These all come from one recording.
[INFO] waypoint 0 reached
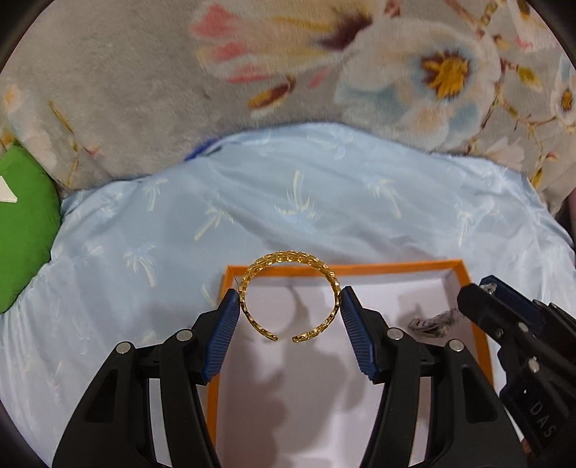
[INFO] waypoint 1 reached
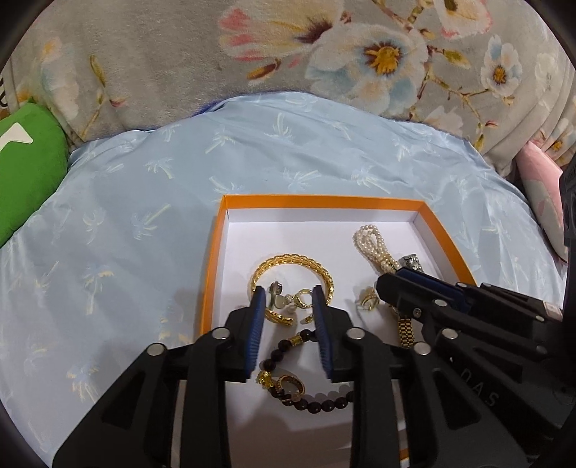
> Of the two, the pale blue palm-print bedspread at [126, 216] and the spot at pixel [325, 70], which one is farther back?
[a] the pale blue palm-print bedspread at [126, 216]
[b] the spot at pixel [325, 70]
[b]
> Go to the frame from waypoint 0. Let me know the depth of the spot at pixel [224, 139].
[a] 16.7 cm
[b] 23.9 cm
[b]
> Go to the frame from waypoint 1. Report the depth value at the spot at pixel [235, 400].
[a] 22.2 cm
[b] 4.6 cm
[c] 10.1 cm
[c]
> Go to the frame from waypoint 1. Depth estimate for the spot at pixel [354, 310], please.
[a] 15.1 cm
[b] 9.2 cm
[a]
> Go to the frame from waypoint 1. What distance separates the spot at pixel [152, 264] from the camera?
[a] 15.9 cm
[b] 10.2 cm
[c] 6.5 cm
[a]
